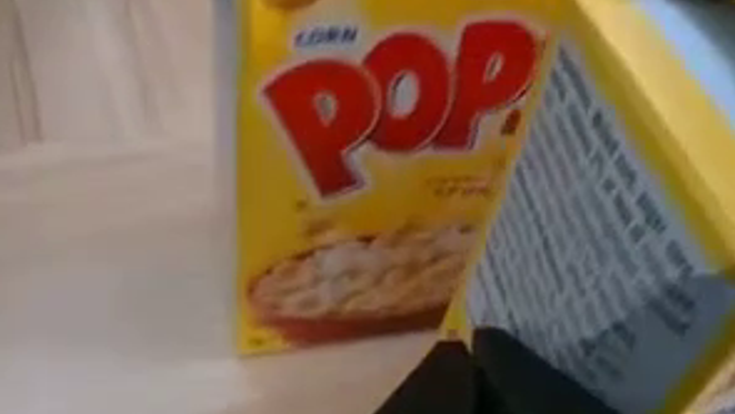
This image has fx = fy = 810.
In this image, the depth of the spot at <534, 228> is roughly 10 cm.
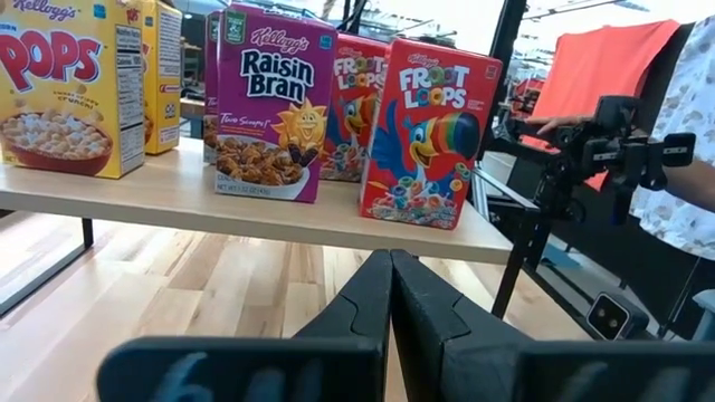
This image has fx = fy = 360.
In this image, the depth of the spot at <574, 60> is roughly 349 cm.
